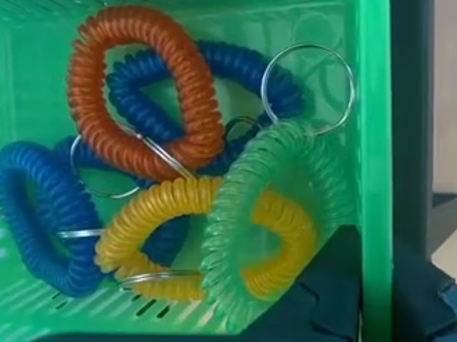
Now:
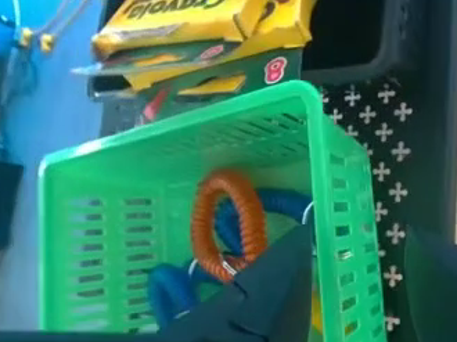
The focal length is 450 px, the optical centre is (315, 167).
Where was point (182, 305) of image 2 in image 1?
[86, 212]
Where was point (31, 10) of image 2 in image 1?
out of view
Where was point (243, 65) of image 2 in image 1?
out of view
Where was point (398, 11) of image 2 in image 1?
out of view
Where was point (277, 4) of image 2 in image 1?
out of view
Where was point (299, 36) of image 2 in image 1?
out of view
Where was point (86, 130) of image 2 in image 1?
out of view
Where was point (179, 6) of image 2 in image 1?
out of view
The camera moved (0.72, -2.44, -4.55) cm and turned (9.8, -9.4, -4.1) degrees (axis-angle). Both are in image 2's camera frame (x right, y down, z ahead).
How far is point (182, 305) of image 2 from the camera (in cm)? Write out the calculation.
Same point in image 1: (86, 212)
Lens distortion: small
Corrected for the turn = (86, 212) rotated by (-9.8, 9.4, 4.1) degrees = (162, 273)
Shift in y = 273 - 305 = -32 px
Pixels from centre = 273 - 167 = 106 px
Depth = (focal length · move down - pixels from centre · move ahead) / shift = (450 · (-2.44) - 106 · (-4.55)) / (-32) = (-1098 - (-482.3)) / (-32) = -615.7 / (-32) = 19.2 cm
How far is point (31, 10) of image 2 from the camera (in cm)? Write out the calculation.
Same point in image 1: out of view, so can't triangulate
Depth ≈ 261.9 cm
